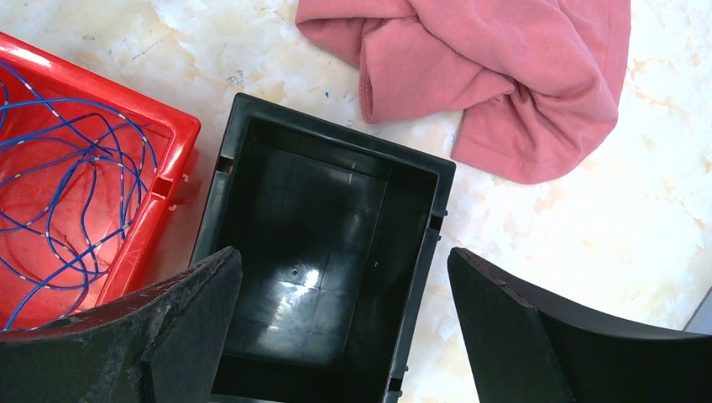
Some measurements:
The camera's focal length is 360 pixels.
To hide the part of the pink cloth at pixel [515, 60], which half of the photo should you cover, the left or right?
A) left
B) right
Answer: B)
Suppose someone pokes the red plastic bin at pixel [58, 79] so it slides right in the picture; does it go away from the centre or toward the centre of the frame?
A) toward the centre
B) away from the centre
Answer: A)
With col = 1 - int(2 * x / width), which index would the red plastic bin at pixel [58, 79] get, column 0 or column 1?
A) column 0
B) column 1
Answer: B)
